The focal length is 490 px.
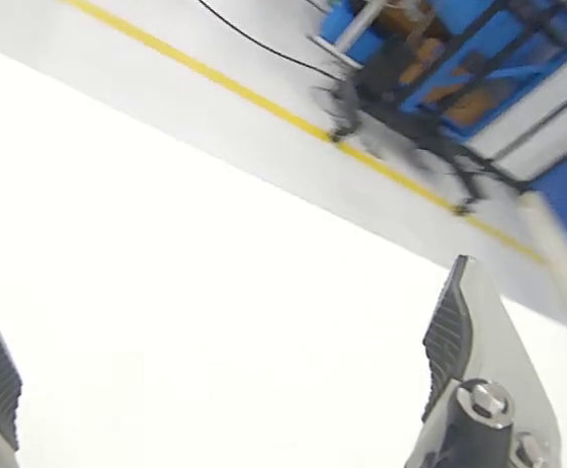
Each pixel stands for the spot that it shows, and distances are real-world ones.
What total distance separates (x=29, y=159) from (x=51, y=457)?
213mm

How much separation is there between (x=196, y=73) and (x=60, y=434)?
6.491ft

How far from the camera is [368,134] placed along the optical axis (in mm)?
2785

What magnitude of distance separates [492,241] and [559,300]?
0.60 m

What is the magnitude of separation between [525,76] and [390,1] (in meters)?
0.92

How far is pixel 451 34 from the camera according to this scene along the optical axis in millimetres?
2978

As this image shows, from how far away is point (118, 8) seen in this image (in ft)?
6.48

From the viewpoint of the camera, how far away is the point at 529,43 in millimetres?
2814

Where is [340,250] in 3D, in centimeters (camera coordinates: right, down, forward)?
(6.1, 1.8, 53.7)

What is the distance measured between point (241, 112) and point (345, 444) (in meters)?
1.85

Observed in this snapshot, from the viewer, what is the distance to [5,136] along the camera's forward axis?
0.34 meters

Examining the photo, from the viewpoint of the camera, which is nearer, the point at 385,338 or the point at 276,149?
the point at 385,338

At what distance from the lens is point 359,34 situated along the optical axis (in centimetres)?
308.8

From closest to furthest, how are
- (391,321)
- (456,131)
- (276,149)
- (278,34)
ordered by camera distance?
(391,321) < (276,149) < (278,34) < (456,131)

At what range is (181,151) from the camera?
1.507 feet

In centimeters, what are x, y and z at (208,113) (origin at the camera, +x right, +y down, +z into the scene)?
(-30.0, -48.0, 192.3)

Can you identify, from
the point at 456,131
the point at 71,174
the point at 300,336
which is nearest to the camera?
the point at 71,174

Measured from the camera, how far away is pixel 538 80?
3.02m

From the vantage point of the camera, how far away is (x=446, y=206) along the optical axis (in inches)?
113.00

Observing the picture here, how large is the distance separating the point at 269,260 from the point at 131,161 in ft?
0.51

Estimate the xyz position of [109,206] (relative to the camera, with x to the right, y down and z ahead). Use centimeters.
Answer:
(-13.6, -2.2, 36.9)

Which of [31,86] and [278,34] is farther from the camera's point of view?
[278,34]

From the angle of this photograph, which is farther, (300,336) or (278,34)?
(278,34)
